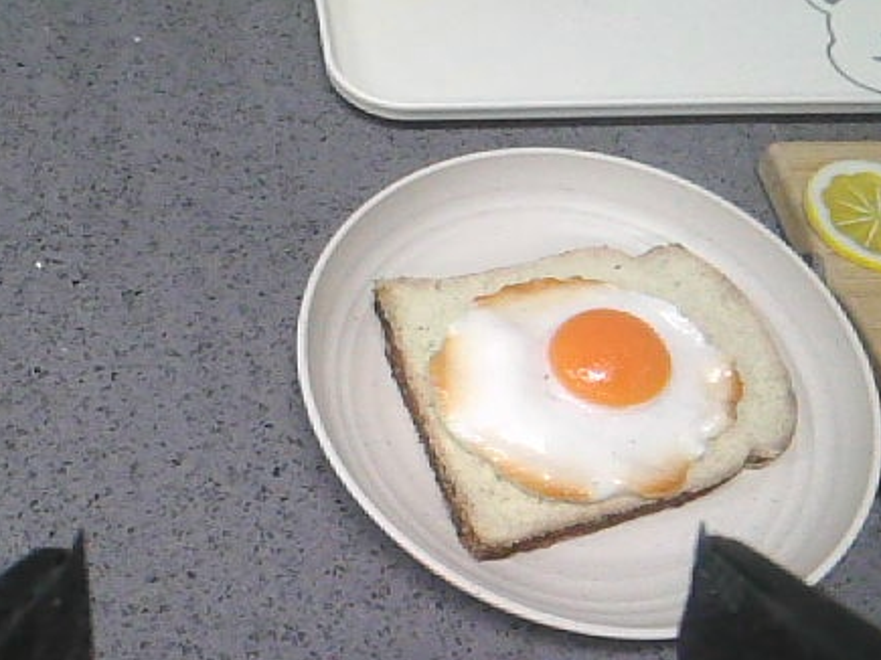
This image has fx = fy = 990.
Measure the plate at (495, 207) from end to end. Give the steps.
Real size ≈ 19.8 cm
Edge pixels: (319, 258), (859, 527)
Size in the image = sqrt((859 - 319)^2 + (527 - 258)^2) = 603 px
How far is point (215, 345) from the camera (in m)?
0.357
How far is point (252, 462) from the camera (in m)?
0.332
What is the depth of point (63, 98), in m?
0.419
